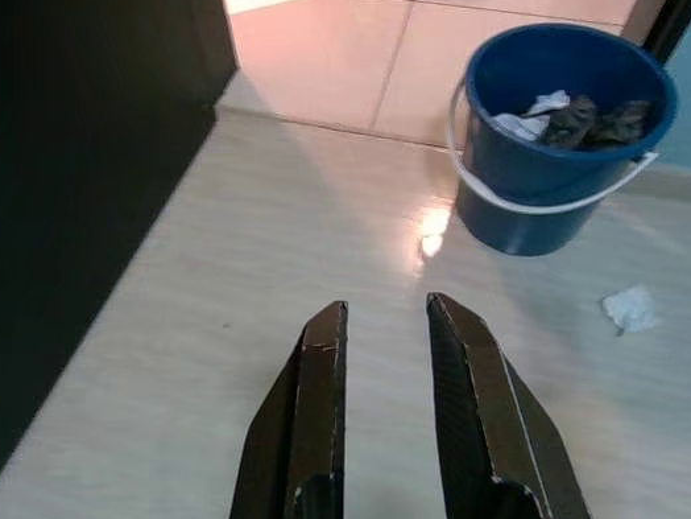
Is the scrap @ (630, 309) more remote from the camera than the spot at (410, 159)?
no

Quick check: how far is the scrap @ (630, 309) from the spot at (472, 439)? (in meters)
about 0.888 meters

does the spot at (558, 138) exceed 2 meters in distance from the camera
no

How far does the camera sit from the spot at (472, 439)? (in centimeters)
about 7.5 centimeters

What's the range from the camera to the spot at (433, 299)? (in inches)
about 4.1 inches

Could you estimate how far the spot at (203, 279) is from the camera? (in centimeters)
about 88.5 centimeters

